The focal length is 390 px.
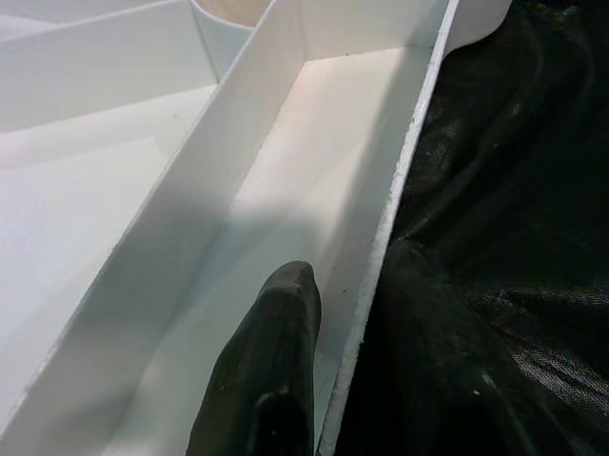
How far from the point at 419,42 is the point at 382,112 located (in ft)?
0.142

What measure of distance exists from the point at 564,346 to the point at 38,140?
253 millimetres

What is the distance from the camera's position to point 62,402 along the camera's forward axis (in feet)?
0.299

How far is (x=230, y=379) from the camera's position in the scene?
62 mm

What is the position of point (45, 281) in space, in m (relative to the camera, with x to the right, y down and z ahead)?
(-0.106, 0.020, 0.150)

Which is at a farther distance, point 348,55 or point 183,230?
point 348,55

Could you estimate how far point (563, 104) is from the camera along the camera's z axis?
14.6 cm

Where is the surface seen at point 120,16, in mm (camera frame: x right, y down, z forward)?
(-89, -100, 175)

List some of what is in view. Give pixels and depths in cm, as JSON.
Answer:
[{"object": "white rim channel", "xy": [284, 218], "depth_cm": 14.1}]

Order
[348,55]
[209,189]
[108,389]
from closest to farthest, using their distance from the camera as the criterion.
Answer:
[108,389], [209,189], [348,55]

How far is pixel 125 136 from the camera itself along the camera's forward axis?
195mm

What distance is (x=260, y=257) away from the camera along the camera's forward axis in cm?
13.5

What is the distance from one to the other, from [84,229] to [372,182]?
0.123m

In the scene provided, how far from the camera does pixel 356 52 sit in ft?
0.597

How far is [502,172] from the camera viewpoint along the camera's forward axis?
133 mm

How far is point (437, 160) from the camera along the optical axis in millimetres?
139

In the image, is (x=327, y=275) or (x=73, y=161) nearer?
(x=327, y=275)

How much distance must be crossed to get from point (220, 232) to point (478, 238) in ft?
0.296
